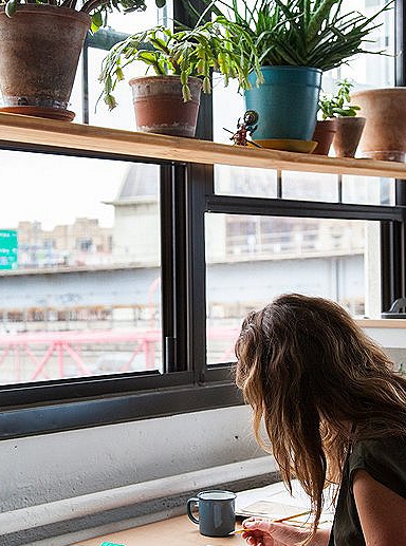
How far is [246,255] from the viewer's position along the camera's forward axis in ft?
11.0

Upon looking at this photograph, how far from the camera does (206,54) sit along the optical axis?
2.39 metres

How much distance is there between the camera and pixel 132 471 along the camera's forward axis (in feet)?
8.69

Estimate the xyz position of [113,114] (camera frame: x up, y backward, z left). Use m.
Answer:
(0.44, -2.78, 0.25)

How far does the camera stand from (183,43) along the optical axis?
2.44 m

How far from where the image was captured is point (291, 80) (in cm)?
268

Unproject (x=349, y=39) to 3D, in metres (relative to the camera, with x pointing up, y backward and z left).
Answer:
(0.64, -2.74, -0.40)

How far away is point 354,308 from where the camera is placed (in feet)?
12.3

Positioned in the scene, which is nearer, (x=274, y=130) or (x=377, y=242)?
(x=274, y=130)

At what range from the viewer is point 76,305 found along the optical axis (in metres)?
2.86

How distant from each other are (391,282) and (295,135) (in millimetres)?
1115

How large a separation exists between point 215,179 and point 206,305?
1.24 feet

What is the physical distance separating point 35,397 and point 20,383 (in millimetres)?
52

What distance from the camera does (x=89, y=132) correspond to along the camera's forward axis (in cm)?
218

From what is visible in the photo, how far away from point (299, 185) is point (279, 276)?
13.7 inches

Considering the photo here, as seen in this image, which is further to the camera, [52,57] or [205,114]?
[205,114]

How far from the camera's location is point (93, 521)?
8.07ft

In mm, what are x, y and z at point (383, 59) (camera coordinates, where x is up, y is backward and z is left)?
(784, -3686, -662)

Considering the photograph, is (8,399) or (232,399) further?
(232,399)

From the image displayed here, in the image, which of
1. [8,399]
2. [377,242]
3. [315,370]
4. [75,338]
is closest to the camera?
[315,370]

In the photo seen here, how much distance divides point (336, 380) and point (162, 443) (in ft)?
3.08

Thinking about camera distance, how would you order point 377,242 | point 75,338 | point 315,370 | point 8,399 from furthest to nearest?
point 377,242
point 75,338
point 8,399
point 315,370

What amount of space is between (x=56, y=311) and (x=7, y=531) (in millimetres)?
694
